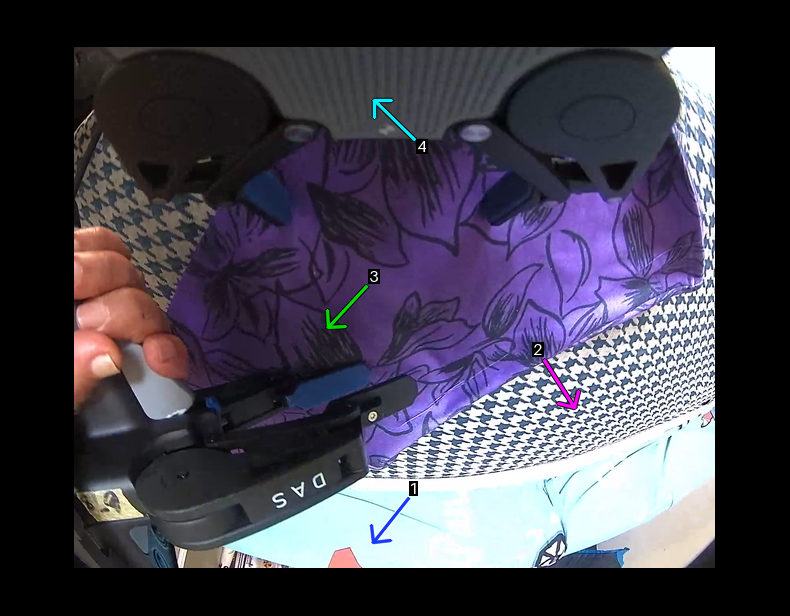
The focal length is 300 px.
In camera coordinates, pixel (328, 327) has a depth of 6.8 inches.
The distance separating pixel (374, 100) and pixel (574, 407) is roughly 13.7 inches.
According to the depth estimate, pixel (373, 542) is 13.3 inches from the camera.
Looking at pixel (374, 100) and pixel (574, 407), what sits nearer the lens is pixel (374, 100).
